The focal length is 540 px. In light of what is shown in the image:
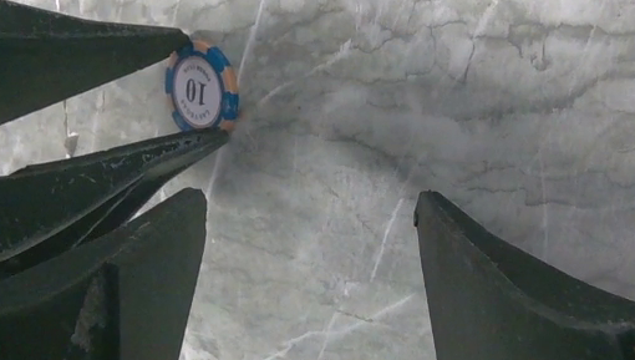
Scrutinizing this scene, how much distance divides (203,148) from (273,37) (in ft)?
0.153

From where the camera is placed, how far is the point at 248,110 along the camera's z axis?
19.7 cm

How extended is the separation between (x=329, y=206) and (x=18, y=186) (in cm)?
9.3

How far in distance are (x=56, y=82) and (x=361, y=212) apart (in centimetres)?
11.1

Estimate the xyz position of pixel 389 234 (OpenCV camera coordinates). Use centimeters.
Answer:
(2.3, 1.7, 17.2)

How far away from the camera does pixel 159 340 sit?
0.116 meters

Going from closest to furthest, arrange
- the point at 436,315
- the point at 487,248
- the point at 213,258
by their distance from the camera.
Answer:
the point at 487,248 → the point at 436,315 → the point at 213,258

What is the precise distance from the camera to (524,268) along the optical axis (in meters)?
0.090

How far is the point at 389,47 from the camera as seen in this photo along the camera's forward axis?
0.155m

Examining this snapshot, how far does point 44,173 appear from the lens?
14.0 cm

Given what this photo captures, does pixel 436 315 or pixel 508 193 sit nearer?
pixel 436 315

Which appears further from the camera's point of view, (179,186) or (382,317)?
(179,186)

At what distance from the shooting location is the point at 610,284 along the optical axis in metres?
0.134

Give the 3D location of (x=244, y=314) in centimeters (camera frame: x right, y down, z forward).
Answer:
(-3.0, 5.4, 22.7)

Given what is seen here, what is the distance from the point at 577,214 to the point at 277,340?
12.8 cm

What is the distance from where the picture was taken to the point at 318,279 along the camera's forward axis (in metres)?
0.196

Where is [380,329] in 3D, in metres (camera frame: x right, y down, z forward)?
(0.021, 0.049, 0.183)

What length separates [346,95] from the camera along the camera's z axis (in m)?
0.169

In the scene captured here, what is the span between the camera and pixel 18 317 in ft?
0.212

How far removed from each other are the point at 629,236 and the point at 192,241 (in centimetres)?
10.7

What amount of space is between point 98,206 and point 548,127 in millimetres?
131

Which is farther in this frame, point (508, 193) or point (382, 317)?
point (382, 317)

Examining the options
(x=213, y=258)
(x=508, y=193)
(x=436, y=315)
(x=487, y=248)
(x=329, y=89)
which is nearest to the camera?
(x=487, y=248)
